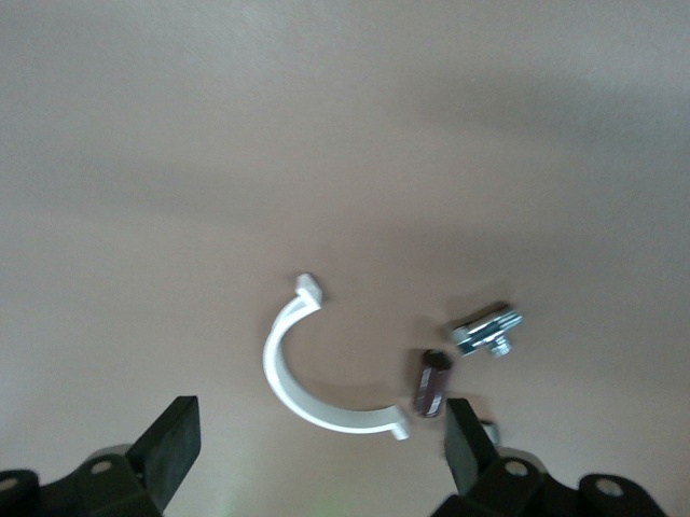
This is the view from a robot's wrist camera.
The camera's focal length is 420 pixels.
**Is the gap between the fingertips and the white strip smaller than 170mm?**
no

